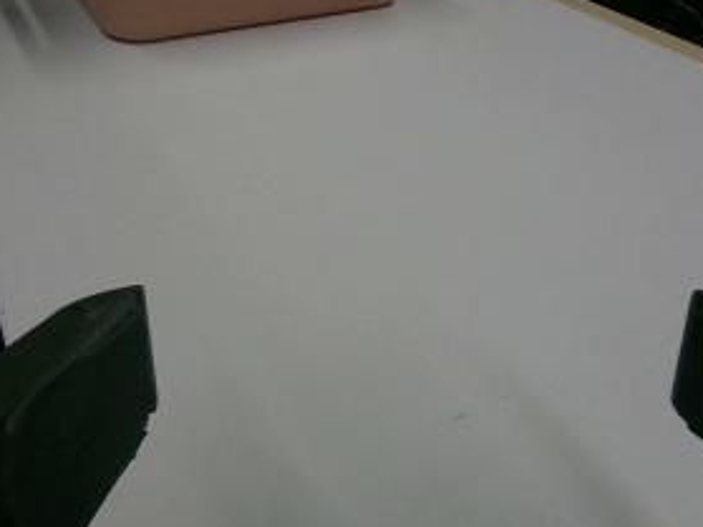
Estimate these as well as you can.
[request] For this photo, is the spot at (411, 92) or the spot at (661, 205) closer to the camera?
[reply] spot at (661, 205)
[request] Which has the lower depth value, the spot at (359, 255) or the spot at (298, 361)?
[reply] spot at (298, 361)
[request] What is the distance between the camera and the spot at (165, 361)? Give it in cm.
[reply] 19.3
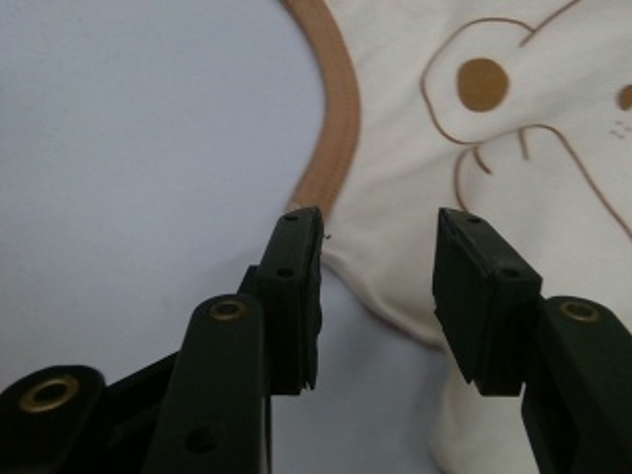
[request] For this photo, is the spot at (544, 234) or the spot at (482, 382) closer to the camera?
[reply] spot at (482, 382)
[request] Which has the lower depth value, the spot at (8, 76) or the spot at (405, 447)?
[reply] spot at (405, 447)
[request] What is the distance between the camera and the spot at (433, 376)? Give it in cm.
[reply] 10.9
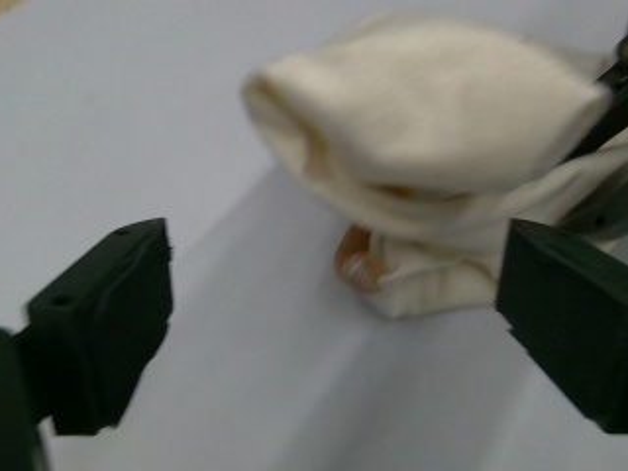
[request] For this photo, is the spot at (181, 332) or the spot at (591, 159) closer to the camera?
[reply] spot at (591, 159)
[request] Which has the lower depth value, the spot at (179, 156) or the spot at (515, 269)?
[reply] spot at (515, 269)
[request] What is the distance between the camera and the spot at (627, 281)? Give it in cm.
[reply] 6.9
